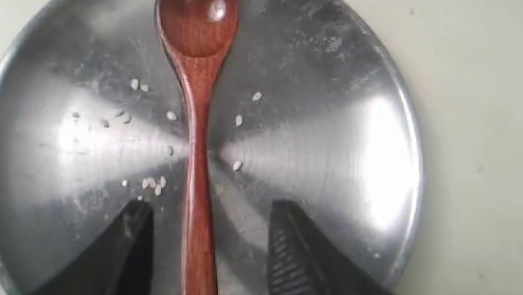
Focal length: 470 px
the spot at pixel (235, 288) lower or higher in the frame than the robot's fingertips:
lower
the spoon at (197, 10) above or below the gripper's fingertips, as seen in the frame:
above
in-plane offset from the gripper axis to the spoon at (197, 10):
left 0.3 in, up 1.5 in
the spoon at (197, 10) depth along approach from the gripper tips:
4.5 in
